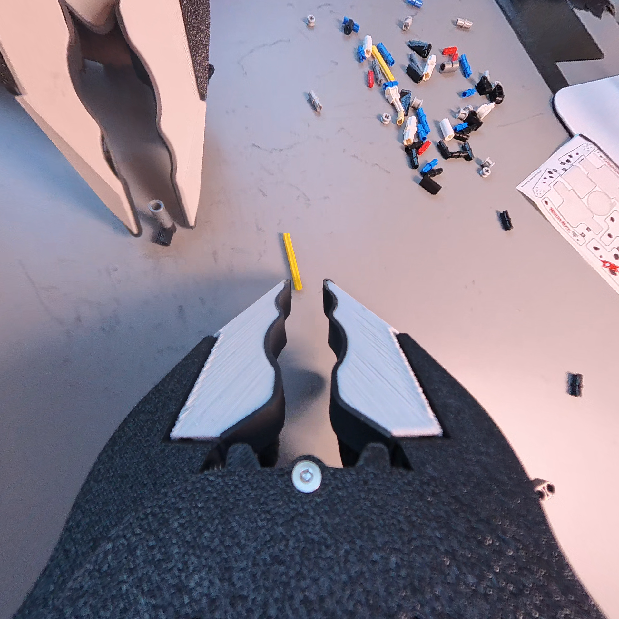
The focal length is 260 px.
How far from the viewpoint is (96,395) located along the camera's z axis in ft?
0.44

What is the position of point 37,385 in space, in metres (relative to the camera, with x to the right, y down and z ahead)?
(-0.137, 0.038, 0.131)

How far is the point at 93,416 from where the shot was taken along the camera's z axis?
0.13 m

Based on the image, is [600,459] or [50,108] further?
[600,459]

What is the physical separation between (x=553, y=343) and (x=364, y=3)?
1.138 ft

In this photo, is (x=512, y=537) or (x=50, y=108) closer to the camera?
(x=512, y=537)

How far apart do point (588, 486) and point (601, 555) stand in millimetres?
37

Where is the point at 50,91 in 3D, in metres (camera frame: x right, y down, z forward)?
(-0.107, -0.090, 0.107)

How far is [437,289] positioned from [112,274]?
0.21m

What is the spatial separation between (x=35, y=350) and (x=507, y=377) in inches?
11.09

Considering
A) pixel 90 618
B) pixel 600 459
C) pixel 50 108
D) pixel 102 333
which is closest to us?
pixel 90 618

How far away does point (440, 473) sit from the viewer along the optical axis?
0.184 ft

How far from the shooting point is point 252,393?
73mm

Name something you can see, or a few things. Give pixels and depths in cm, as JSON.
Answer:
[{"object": "dark connector", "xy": [164, 235], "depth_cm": 15.6}]

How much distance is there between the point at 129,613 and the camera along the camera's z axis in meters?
0.04

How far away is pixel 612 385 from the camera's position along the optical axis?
0.19 m

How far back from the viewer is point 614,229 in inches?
8.90

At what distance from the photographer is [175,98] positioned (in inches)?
4.96
